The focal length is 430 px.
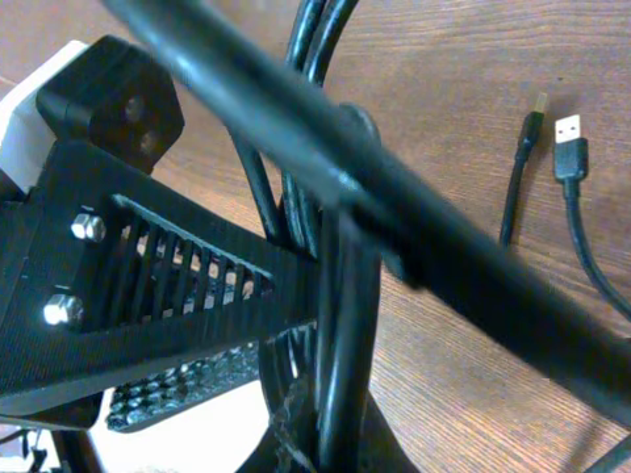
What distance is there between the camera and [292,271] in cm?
11.9

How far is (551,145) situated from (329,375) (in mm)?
241

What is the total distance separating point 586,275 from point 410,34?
10.18 inches

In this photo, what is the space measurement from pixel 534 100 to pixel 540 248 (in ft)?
0.336

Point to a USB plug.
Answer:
(572, 138)

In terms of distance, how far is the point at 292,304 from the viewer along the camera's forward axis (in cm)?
11.6

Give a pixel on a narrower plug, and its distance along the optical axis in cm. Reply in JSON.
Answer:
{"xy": [531, 125], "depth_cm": 25.6}

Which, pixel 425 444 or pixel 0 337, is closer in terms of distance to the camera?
pixel 0 337

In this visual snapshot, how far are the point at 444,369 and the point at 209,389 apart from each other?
148 mm

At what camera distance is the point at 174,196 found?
0.118m

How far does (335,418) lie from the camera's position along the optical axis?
0.063 meters

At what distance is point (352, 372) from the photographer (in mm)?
65

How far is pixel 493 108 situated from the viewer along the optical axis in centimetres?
28.4

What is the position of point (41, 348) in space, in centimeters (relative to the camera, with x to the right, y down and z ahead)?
(-5.9, 2.4, 9.4)

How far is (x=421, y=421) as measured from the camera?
0.238m

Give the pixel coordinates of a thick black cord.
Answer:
[444, 263]

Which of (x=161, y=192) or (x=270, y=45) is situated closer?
(x=161, y=192)

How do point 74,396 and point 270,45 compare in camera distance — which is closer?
point 74,396

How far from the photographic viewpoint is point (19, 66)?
755 millimetres

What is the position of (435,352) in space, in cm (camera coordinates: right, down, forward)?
(7.1, 6.8, 24.8)
